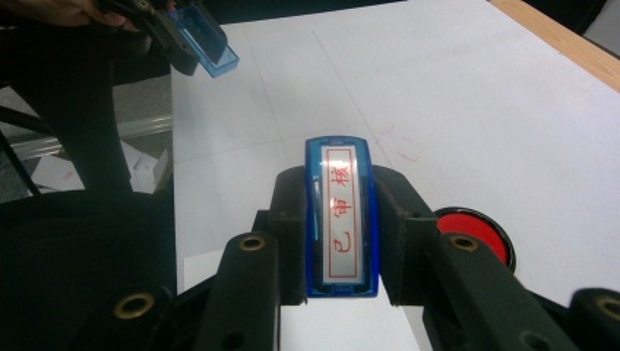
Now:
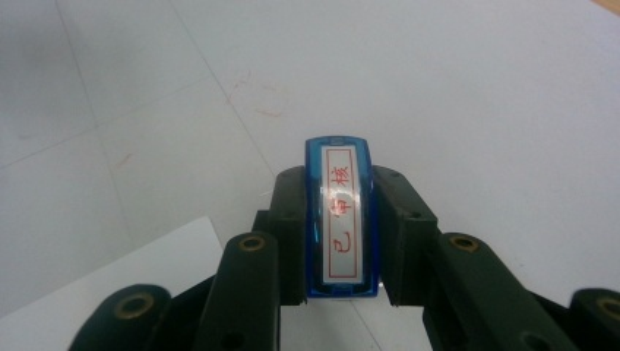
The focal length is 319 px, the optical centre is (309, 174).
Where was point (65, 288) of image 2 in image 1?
hidden
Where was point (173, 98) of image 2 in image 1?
[336, 132]
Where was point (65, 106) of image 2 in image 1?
[258, 121]
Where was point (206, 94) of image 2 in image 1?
[360, 134]
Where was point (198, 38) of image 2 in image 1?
[353, 94]
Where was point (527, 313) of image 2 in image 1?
on the gripper
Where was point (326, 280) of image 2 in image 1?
moved
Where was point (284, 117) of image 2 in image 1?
[418, 162]
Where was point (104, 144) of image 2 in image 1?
[287, 152]
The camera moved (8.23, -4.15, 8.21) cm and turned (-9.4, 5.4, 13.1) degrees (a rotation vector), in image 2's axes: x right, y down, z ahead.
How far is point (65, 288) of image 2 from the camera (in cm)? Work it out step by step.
Same point in image 1: hidden, so can't triangulate
Estimated depth ≈ 17.5 cm
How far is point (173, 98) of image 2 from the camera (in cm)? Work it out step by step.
Same point in image 1: (336, 132)
Lens distortion: small
Without the rotation = (336, 132) rotated by (9.4, -5.4, -13.1) degrees = (290, 76)
Disparity in x = 290 − 173 = 117 px
Pixels from centre = 290 − 309 = -19 px
Depth = (focal length × move right − pixels from centre × move ahead) / disparity = (319 × 8.23 − (-19) × 8.21) / 117 = (2625.37 − (-155.99)) / 117 = 2781.36 / 117 = 23.8 cm
